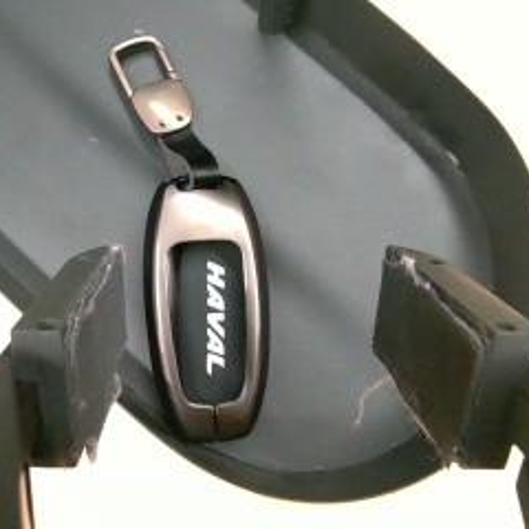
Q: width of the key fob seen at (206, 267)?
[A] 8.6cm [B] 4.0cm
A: B
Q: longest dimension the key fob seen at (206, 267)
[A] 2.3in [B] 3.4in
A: B
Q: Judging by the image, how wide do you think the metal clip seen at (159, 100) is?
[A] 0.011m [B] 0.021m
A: B
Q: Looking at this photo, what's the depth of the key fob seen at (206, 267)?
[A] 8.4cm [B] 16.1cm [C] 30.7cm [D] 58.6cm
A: B
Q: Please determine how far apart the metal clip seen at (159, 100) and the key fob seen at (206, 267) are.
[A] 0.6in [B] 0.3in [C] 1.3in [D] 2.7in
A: D
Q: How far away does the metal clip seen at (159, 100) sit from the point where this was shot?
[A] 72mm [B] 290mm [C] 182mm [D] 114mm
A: C
